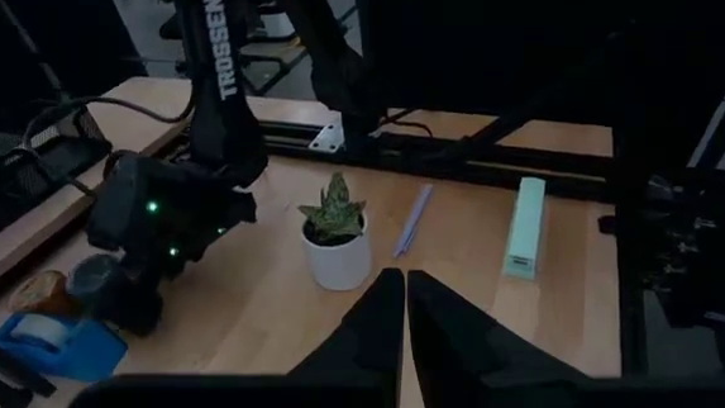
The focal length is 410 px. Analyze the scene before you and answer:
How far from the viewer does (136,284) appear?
0.419 m

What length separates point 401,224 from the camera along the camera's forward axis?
0.540m

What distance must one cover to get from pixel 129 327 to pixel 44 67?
2.317m

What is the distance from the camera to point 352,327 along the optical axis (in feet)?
0.233

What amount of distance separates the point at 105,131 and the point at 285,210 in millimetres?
252

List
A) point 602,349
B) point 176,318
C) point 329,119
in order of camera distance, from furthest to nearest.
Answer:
1. point 329,119
2. point 176,318
3. point 602,349

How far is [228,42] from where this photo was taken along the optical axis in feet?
1.171

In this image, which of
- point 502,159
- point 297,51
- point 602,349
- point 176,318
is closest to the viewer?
point 602,349

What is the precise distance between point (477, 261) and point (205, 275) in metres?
0.338

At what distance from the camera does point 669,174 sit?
1.607ft

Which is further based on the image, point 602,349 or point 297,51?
point 297,51

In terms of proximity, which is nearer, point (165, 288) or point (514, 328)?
point (514, 328)

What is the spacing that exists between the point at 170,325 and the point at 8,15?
2.296m

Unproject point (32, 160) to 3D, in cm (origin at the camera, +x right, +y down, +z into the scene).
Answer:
(-36.1, -4.8, 44.6)

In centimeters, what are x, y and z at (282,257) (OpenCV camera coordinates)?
(-10.2, 7.0, 52.7)

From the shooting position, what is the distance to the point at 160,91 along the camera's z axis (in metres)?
0.605

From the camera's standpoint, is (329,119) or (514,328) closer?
(514,328)

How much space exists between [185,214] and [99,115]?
29.1 cm

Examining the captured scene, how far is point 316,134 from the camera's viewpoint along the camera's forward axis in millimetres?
719

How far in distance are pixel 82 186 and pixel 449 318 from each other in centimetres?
47.1

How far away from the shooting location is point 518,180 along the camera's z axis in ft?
1.823

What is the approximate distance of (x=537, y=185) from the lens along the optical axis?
505 mm

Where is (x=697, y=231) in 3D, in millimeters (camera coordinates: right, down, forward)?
(418, 34, 501)
